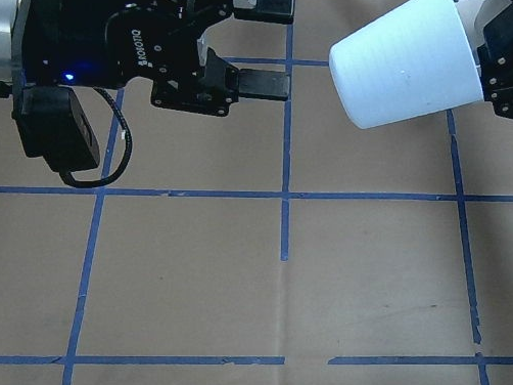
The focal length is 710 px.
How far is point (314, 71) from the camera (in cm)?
108.7
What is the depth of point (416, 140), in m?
1.027
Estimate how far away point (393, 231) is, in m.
0.949
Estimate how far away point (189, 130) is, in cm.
101.9
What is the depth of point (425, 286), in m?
0.908
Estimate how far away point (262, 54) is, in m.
1.093
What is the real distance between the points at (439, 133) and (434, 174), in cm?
7.7
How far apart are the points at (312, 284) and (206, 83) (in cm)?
42.2
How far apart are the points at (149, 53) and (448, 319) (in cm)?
52.7
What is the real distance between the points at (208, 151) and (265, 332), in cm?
28.7
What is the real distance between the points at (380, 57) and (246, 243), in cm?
52.5
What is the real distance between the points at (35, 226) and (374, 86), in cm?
64.4
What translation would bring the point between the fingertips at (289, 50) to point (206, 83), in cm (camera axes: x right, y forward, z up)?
-6.2, 1.9, -1.8
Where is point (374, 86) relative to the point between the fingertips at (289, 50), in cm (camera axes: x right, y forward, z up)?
5.7, -5.3, -3.8
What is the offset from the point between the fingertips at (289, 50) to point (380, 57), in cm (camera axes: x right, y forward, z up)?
6.0, -5.8, -2.1
